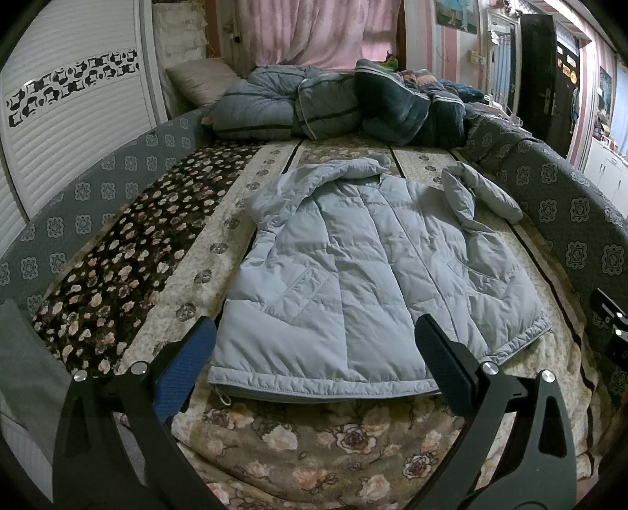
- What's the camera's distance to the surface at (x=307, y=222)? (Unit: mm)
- 550 millimeters from the camera.
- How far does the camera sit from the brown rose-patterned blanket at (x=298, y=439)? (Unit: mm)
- It's about 233 millimeters away.
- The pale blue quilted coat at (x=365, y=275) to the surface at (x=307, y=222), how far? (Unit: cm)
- About 20.8 centimeters.
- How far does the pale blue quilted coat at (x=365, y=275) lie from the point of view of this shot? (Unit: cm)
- Close to 40.2 centimeters.
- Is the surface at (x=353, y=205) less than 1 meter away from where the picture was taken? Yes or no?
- yes
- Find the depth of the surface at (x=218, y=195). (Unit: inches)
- The camera is 30.4 inches from the surface at (x=218, y=195).
